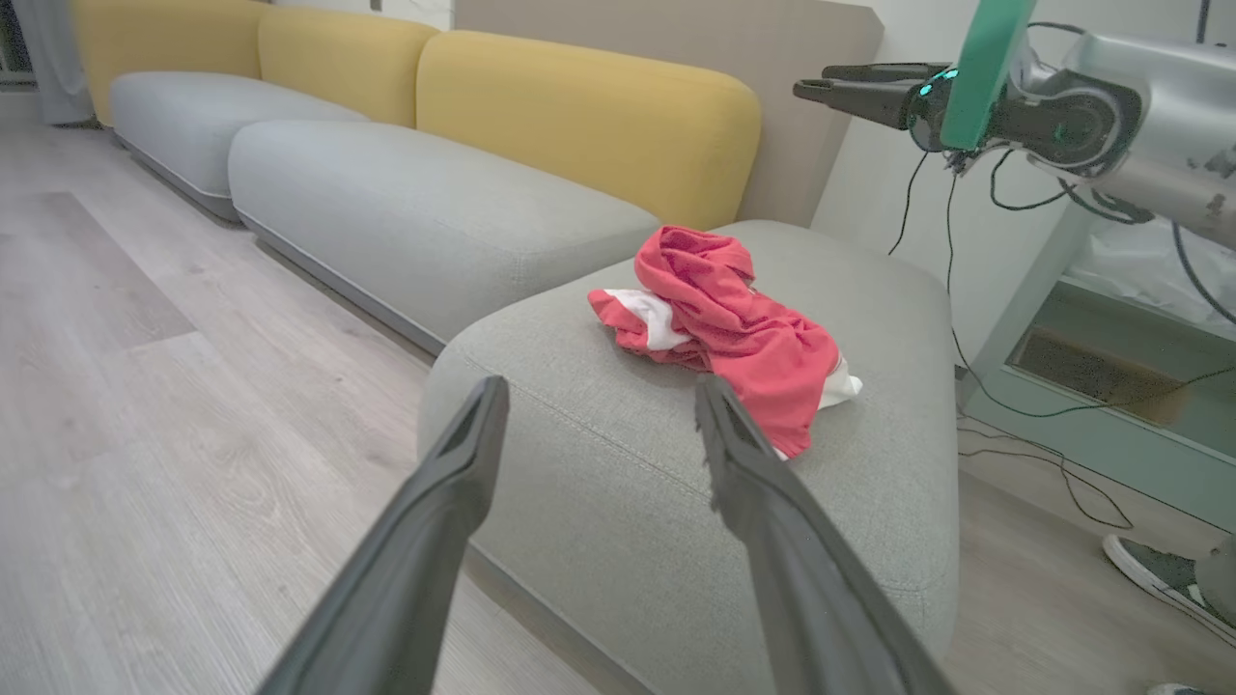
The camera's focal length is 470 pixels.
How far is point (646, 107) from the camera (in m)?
1.178
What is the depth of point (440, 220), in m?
0.882
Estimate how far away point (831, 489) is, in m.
0.395
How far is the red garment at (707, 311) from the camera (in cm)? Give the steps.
Real size ≈ 19.8 cm
Edge pixels: (636, 265), (823, 388)
Size in pixels = sqrt((823 - 636)^2 + (388 - 265)^2) = 224 px
Depth = focal length * real size / size in pixels = 470 * 19.8 / 224 = 41.5 cm
